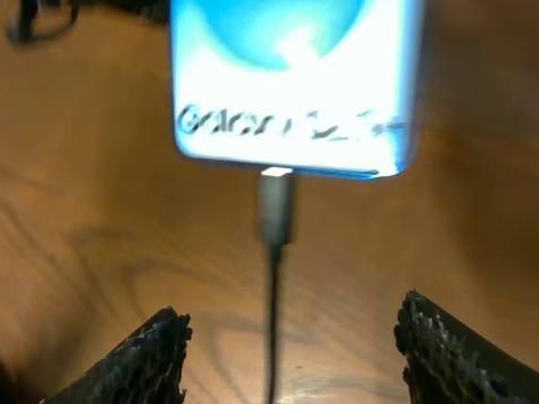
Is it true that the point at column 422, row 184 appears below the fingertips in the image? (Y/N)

N

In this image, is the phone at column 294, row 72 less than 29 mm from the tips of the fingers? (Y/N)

N

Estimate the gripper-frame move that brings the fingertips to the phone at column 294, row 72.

right 5 mm, up 61 mm and forward 36 mm

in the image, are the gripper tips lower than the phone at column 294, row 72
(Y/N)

Y

